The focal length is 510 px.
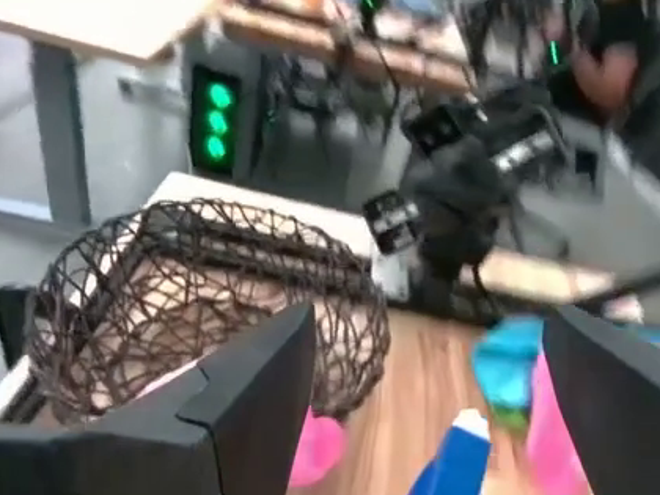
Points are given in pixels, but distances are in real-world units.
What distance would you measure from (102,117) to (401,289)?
7.544 feet

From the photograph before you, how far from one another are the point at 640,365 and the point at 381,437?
480 mm

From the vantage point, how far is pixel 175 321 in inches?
22.96

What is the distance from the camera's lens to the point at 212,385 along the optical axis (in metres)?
0.07

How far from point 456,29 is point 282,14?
674 millimetres

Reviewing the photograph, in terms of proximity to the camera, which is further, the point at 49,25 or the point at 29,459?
the point at 49,25

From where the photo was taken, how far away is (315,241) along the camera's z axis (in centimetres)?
71.3

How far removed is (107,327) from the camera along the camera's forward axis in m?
0.55

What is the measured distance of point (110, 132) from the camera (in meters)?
2.45

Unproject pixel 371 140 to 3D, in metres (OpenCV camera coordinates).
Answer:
(0.242, -0.605, 2.870)

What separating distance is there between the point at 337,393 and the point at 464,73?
1.34 m

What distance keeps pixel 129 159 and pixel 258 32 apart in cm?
108.0

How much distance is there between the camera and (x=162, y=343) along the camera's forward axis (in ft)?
1.83

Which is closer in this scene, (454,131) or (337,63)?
(454,131)

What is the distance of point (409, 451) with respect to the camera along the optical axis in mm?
509

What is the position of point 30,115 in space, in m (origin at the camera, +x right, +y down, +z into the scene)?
(-1.347, -0.601, 2.460)

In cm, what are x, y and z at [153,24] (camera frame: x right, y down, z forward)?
(-43.5, -55.6, 131.1)

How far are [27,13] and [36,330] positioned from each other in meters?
1.06

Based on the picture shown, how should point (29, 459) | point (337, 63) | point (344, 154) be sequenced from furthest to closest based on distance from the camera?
point (344, 154) > point (337, 63) > point (29, 459)

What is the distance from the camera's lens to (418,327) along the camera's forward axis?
2.126ft

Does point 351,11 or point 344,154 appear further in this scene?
point 344,154

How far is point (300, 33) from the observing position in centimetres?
150.5

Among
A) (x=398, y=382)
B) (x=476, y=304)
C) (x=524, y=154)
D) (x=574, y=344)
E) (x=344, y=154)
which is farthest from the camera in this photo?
(x=344, y=154)
